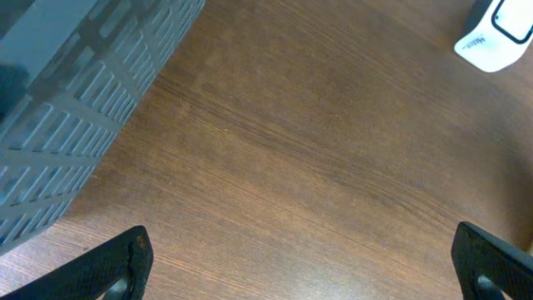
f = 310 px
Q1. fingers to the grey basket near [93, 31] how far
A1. 15.3 centimeters

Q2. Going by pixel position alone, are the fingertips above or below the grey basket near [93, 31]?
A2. below

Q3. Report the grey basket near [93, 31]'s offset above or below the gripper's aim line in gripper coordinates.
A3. up 4.9 centimeters

